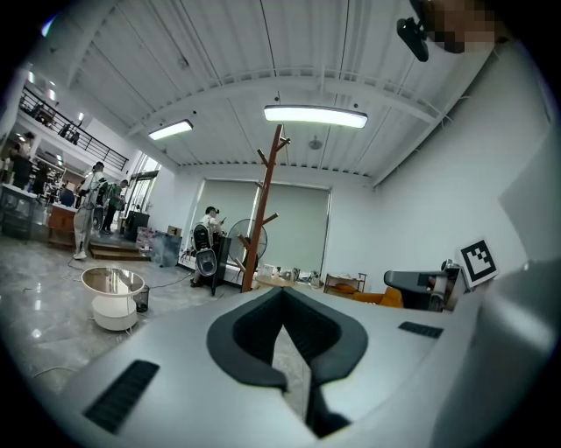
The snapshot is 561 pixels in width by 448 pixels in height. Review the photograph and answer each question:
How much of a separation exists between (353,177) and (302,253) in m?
2.08

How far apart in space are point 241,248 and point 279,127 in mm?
2559

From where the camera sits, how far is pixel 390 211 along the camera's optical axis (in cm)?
217.2

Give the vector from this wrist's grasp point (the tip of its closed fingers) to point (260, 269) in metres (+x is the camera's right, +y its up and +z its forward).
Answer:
(-0.428, -0.928, 2.601)

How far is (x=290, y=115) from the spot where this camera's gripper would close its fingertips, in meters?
1.75

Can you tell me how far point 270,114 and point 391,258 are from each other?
2947mm

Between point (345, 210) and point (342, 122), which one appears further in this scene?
point (345, 210)

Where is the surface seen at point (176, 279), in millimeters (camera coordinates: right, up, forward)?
(-2056, -1105, 2113)

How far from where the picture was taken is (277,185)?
10.446 ft

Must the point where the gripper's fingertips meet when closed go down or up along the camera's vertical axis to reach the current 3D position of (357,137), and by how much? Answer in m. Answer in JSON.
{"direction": "up", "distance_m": 1.443}

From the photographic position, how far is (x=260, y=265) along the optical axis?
280.8 centimetres

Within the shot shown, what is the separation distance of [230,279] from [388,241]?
3.32 metres

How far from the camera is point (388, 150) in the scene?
5.732 feet

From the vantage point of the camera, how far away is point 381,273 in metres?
2.11

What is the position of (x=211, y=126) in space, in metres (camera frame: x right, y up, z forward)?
(-1.247, 1.776, 1.920)

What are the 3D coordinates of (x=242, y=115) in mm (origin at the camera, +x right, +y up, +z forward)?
(-594, 1705, 1678)

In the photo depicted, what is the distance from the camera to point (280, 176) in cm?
297.8

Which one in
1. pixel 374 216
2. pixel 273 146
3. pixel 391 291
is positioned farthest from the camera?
pixel 374 216

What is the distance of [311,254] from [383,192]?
6.947 feet

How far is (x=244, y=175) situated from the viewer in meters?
3.15

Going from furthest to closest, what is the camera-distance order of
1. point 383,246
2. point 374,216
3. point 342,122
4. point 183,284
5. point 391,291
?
point 374,216 → point 383,246 → point 183,284 → point 391,291 → point 342,122

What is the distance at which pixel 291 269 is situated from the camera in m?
2.75

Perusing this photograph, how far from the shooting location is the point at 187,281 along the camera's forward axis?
2.21 metres

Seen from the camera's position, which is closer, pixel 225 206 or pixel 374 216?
pixel 374 216

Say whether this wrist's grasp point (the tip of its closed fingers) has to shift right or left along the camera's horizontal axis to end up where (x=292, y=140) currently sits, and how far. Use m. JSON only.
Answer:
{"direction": "right", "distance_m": 0.201}

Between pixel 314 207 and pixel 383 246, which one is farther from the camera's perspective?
pixel 314 207

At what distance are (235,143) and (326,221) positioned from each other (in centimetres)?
255.9
